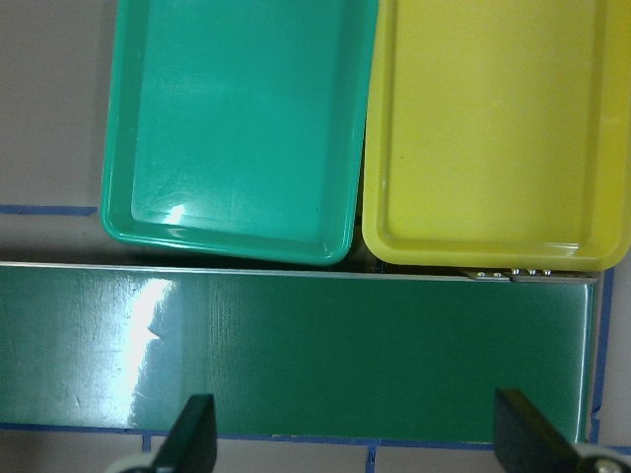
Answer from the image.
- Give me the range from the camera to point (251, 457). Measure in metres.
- approx. 0.498m
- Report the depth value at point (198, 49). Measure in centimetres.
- approx. 46.4cm
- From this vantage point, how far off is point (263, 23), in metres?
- approx. 0.461m
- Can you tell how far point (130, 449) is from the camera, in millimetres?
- approx. 496mm
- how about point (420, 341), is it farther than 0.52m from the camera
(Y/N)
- N
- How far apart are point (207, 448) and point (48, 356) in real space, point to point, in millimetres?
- approx. 362mm
